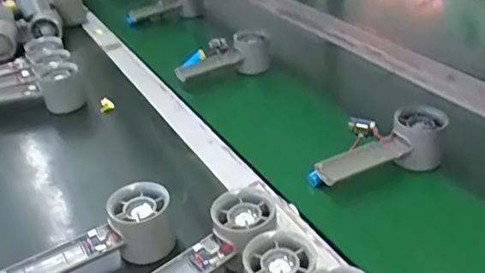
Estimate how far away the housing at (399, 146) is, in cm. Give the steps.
Edges: (308, 174), (442, 152)
True span ~ 15.0 cm
Span in pixels = sqrt((442 - 308)**2 + (174 - 152)**2) = 136 px
Focal length ~ 510 px
Distance from the camera = focal length * true span / span in pixels = 510 * 15.0 / 136 = 56.2 cm
